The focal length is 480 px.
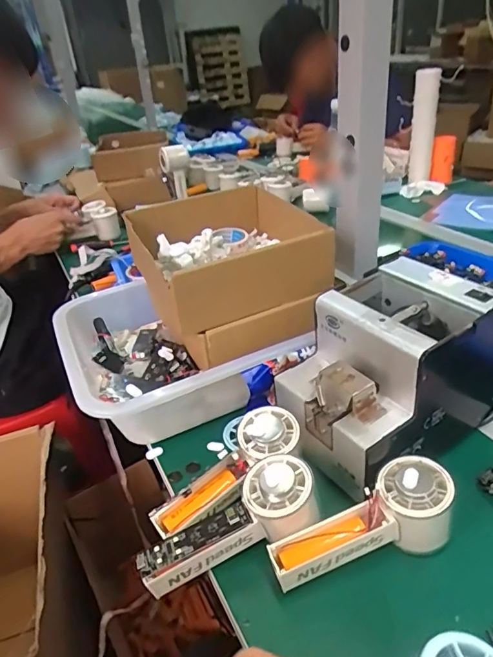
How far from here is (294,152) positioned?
1528mm

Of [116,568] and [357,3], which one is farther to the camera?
[116,568]

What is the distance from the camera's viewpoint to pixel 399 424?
398 mm

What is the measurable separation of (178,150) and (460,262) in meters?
0.668

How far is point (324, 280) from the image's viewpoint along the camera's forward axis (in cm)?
52.8

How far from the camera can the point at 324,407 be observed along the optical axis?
0.426 metres

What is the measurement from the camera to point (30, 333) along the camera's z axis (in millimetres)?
1107

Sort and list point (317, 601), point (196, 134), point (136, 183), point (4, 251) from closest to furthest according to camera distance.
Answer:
1. point (317, 601)
2. point (4, 251)
3. point (136, 183)
4. point (196, 134)

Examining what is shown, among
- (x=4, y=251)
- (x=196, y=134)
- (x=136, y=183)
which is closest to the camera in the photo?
(x=4, y=251)

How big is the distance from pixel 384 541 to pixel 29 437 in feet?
2.949

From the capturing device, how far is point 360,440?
0.388 metres

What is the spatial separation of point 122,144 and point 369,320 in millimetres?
1091

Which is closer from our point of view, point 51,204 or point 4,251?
point 4,251

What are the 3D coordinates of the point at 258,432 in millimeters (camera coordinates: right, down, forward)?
(11, 94, 440)

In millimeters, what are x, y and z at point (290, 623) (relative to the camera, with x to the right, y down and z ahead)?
(33, 222, 362)

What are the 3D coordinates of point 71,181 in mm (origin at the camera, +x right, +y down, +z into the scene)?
(-459, -386, 1270)

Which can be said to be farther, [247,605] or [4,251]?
[4,251]

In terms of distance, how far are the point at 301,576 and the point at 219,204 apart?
44.6 cm

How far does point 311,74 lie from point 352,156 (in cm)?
109.3

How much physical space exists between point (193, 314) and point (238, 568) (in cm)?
23.0

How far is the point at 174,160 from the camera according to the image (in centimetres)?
108.0

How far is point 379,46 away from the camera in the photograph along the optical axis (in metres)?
0.475

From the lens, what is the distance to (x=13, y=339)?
3.573 feet
